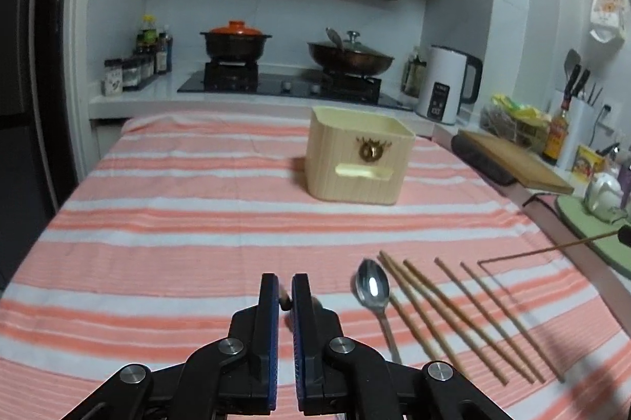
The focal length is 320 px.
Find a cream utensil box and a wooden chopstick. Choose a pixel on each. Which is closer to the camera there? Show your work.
Cream utensil box: at (357, 158), depth ≈ 47.4 cm
Wooden chopstick: at (465, 267), depth ≈ 38.8 cm
Comparison: 38.8 < 47.4
Closer to the camera: wooden chopstick
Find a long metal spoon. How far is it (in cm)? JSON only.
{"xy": [371, 283], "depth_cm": 33.0}
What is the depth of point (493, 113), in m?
0.883
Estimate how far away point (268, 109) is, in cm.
81.0
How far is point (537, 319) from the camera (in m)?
0.298
